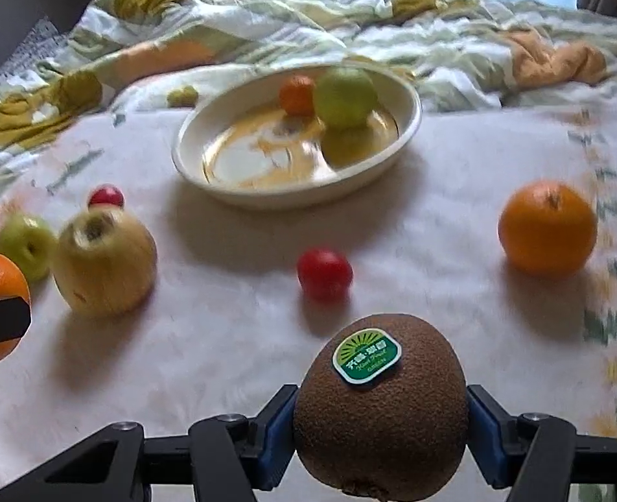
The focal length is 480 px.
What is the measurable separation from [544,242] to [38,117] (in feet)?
3.61

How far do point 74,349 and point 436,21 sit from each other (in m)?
1.01

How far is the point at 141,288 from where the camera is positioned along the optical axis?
0.29 metres

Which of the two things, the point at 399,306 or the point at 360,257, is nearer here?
the point at 399,306

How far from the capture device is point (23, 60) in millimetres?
1178

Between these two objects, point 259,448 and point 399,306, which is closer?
point 259,448

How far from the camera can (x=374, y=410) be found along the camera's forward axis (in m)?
0.11

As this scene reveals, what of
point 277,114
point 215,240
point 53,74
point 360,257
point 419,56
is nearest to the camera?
point 360,257

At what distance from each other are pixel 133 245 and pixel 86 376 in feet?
0.28

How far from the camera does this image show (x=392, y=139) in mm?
360

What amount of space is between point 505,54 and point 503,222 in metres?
0.62

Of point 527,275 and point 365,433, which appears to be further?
point 527,275

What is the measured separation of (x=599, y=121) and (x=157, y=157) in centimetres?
39.1

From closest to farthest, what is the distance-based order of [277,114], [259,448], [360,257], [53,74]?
[259,448], [360,257], [277,114], [53,74]

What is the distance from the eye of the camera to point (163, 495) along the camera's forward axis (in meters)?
0.20

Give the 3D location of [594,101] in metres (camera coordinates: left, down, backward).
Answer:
(-0.481, -0.268, -0.699)

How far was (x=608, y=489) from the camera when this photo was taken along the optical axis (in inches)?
6.31

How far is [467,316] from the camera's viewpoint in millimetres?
246

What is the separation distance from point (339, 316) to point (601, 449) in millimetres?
191

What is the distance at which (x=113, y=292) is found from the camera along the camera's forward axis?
0.27 m

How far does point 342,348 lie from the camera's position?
12.1 centimetres

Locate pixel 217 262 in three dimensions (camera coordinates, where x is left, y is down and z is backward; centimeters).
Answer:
(5.9, 0.7, -30.9)

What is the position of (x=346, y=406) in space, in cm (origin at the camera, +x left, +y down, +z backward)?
(-0.8, 3.6, -10.9)
